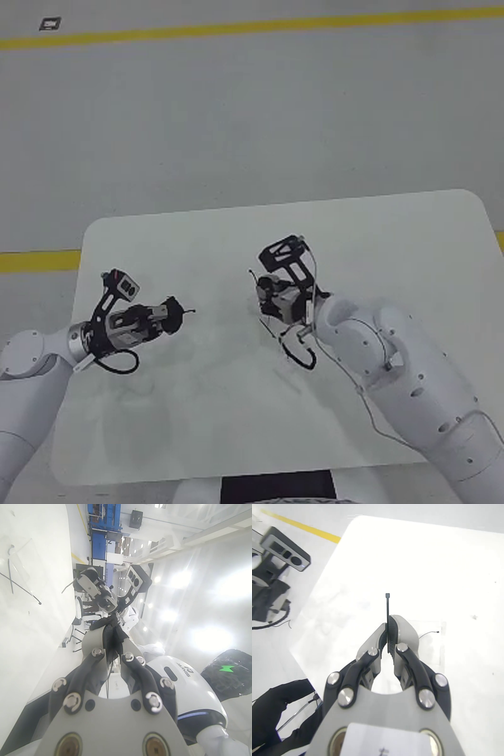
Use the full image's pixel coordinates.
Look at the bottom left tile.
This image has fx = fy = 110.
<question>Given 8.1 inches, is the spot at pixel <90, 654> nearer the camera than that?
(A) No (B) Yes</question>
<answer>(B) Yes</answer>
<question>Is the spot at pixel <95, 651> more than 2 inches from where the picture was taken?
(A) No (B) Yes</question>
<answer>(B) Yes</answer>
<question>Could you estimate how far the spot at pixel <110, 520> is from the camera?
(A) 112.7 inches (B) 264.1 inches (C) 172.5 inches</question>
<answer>(C) 172.5 inches</answer>
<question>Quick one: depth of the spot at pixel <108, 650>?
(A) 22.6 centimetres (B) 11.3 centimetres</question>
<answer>(B) 11.3 centimetres</answer>
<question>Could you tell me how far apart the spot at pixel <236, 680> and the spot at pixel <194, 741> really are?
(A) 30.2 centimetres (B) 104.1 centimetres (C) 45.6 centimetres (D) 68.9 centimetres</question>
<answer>(A) 30.2 centimetres</answer>
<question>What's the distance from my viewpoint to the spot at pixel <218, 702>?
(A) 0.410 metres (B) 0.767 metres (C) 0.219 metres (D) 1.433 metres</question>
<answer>(A) 0.410 metres</answer>
